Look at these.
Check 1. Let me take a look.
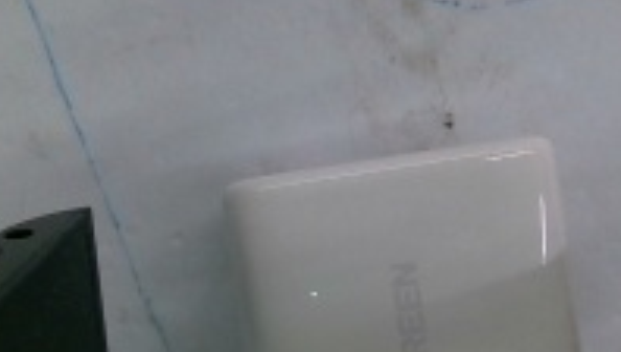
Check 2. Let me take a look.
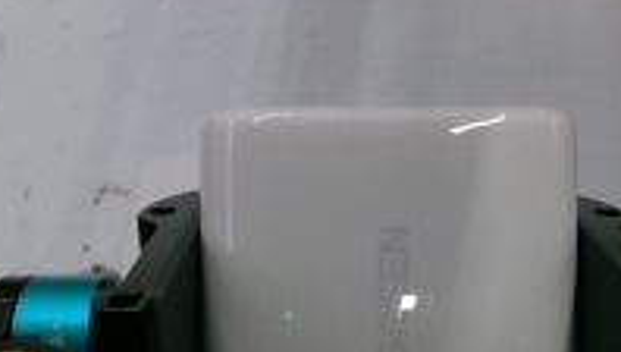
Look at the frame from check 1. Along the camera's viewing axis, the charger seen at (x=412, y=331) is 9 cm out.
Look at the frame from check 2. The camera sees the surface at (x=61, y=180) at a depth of 27 cm.
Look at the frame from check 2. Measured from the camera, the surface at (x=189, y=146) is 27 cm away.
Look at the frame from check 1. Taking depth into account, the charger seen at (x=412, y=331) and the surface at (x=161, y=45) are 7 cm apart.
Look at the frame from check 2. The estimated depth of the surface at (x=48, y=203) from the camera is 27 cm.
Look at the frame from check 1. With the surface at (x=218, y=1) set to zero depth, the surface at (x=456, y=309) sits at -3 cm.
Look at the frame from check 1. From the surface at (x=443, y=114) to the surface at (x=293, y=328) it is 5 cm.
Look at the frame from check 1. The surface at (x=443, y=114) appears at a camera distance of 12 cm.
